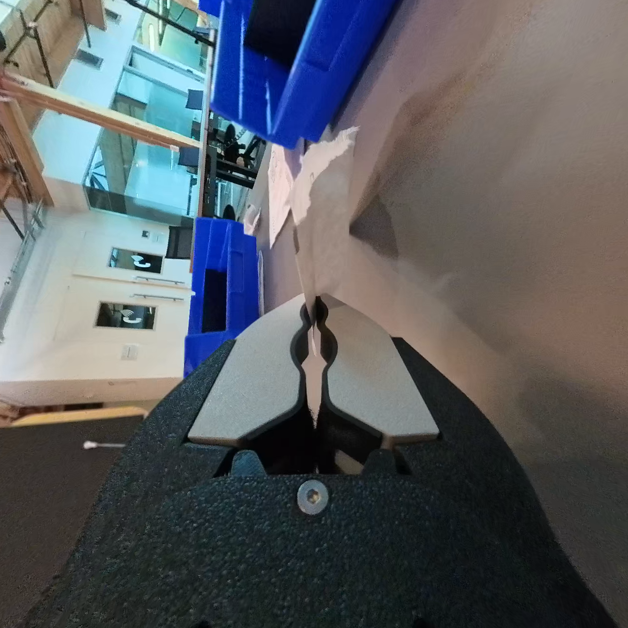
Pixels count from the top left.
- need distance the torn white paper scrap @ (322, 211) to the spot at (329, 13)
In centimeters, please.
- roughly 17.6 cm
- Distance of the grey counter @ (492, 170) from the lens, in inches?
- 4.7 in or so.
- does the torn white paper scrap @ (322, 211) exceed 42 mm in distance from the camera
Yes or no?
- yes
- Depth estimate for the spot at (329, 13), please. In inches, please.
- The depth is 6.9 in.
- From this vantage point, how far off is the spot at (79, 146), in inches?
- It's about 179.1 in away.
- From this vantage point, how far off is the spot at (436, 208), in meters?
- Around 0.144 m.
